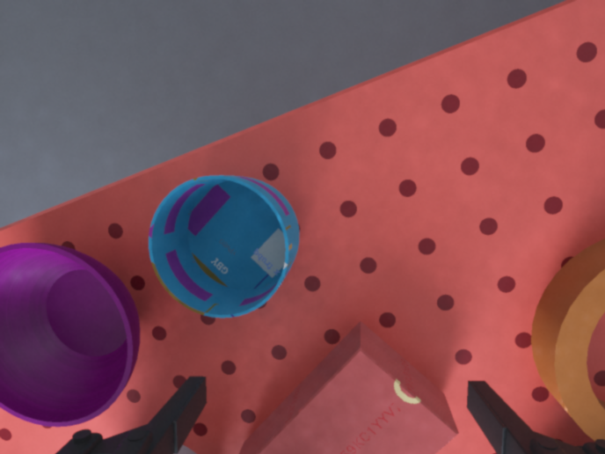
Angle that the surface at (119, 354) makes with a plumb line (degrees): 40 deg
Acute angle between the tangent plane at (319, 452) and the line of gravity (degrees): 90 deg
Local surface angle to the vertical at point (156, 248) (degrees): 1 deg
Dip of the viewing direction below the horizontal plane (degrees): 78 deg
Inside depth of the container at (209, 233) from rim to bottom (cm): 3.4 centimeters
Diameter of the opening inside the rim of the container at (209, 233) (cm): 5.7 centimeters
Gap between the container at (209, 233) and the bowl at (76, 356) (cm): 2.2 centimeters
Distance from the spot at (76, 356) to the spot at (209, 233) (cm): 10.5 centimeters
